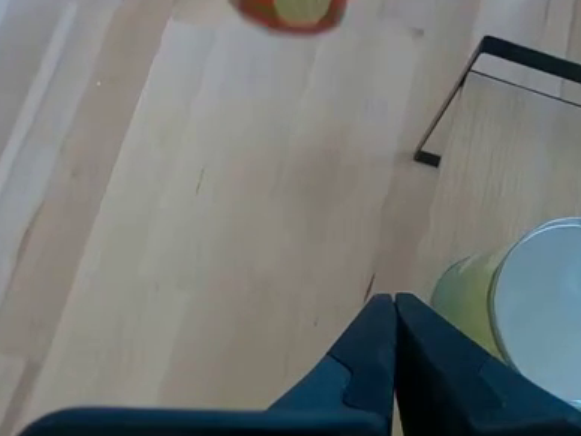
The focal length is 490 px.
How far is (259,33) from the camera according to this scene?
46.4 cm

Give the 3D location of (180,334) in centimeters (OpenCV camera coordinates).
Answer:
(-8.8, 9.5, 40.4)

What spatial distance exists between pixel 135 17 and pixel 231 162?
6.66 inches

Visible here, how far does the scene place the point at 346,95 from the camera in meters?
0.448

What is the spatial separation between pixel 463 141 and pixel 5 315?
0.377m

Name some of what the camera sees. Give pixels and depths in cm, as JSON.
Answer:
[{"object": "green can", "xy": [580, 312], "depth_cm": 16.5}]

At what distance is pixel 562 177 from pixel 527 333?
14.8 centimetres

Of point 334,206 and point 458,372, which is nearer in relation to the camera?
point 458,372

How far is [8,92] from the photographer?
45.7 cm

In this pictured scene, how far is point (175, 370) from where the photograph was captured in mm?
398

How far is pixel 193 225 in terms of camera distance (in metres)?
0.425

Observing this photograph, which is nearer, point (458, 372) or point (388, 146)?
point (458, 372)

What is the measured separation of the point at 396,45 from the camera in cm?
45.8

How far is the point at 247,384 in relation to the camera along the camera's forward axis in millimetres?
393

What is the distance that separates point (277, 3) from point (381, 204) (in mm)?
217

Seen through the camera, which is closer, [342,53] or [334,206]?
[334,206]

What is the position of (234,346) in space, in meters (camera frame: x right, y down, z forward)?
(-0.045, 0.105, 0.400)

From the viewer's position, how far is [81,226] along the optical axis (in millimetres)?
427
